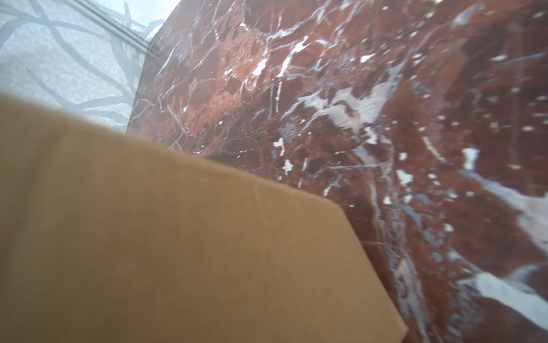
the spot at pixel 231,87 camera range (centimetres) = 25
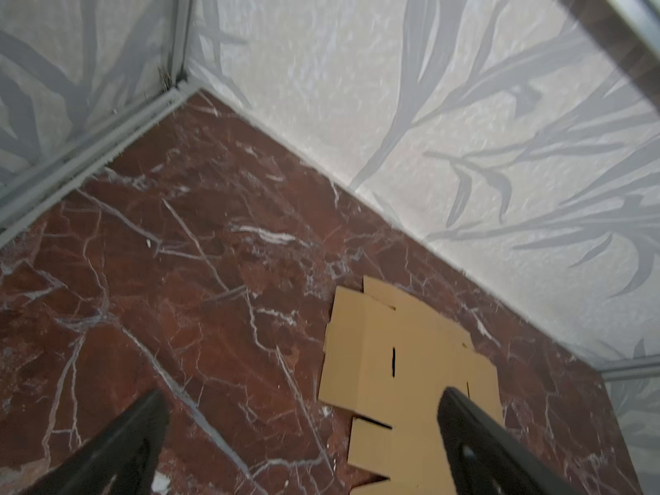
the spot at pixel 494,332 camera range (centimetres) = 61
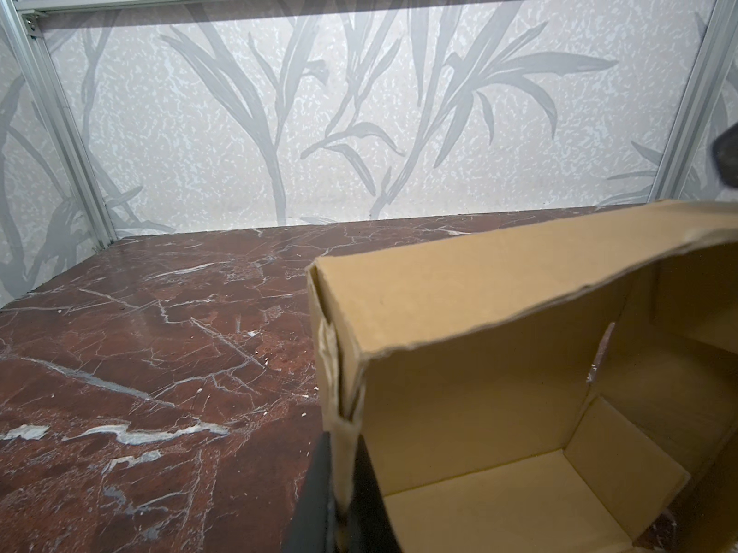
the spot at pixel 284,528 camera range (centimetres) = 17
